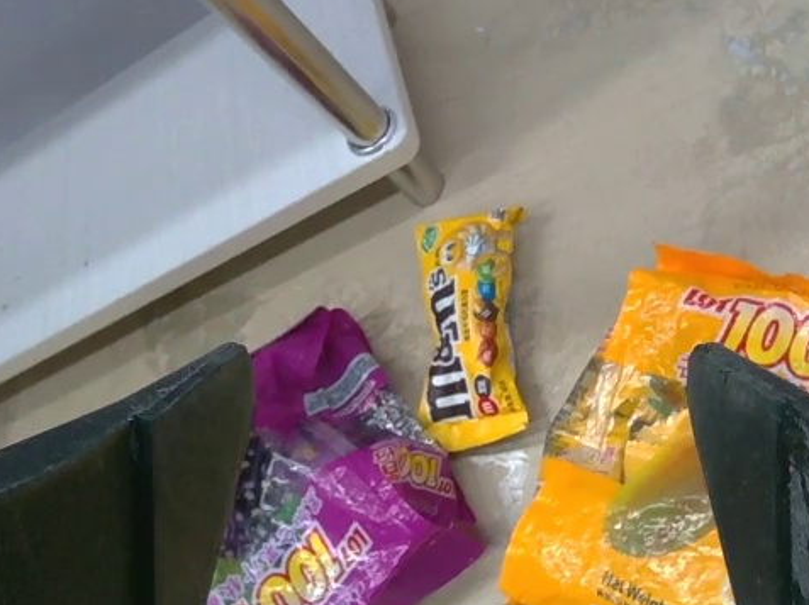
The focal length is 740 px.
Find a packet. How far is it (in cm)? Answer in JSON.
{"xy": [472, 405], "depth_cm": 36.4}
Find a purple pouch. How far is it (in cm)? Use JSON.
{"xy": [351, 538], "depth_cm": 31.6}
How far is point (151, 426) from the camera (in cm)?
10.2
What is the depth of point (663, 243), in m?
0.370
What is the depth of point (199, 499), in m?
0.119
